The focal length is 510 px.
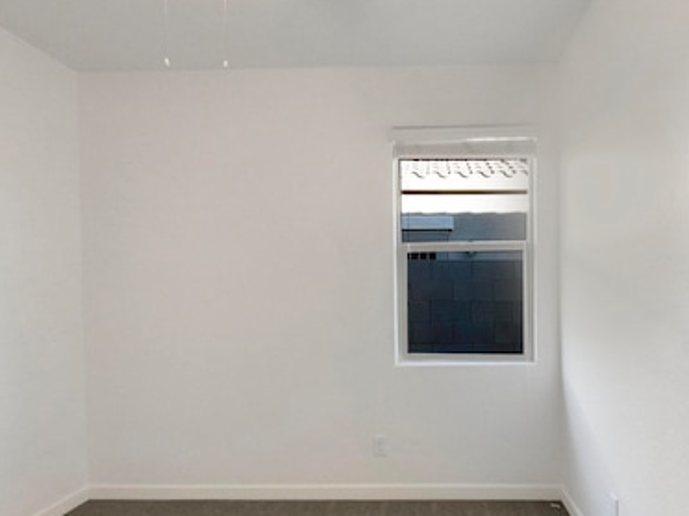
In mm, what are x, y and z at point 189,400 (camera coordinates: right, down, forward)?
(-954, 918, 3291)

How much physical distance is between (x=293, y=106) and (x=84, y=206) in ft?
4.80

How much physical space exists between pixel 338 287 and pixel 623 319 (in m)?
1.71

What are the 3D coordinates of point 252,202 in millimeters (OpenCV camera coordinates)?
(-545, -323, 3342)

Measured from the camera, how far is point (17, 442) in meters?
2.91

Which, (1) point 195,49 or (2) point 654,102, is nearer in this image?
(2) point 654,102

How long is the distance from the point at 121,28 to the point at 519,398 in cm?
302

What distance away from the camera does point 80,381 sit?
3.38m

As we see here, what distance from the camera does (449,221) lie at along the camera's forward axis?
3.31 meters

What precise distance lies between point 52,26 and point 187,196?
104cm

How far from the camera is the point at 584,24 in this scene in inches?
100

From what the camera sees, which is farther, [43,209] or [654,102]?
[43,209]

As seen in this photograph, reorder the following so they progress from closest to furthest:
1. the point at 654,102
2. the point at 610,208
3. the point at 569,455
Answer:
the point at 654,102 < the point at 610,208 < the point at 569,455

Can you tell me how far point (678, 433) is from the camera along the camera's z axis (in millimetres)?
1454

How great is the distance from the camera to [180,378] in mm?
3314

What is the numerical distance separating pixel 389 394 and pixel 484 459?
0.71 meters

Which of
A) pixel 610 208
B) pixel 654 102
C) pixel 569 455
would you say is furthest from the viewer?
pixel 569 455

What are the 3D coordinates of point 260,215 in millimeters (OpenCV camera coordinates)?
(-500, -243, 3327)

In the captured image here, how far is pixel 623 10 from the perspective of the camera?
2.04m

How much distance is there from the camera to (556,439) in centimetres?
291

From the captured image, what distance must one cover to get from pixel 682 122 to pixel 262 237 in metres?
2.39

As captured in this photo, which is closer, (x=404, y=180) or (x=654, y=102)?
(x=654, y=102)

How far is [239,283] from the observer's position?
3.31m
